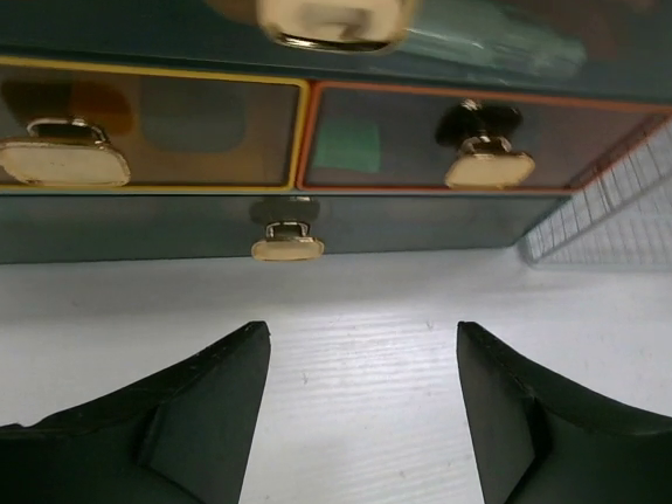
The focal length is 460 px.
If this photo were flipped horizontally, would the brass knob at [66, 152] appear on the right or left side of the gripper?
right
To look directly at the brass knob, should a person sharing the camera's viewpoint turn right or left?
left
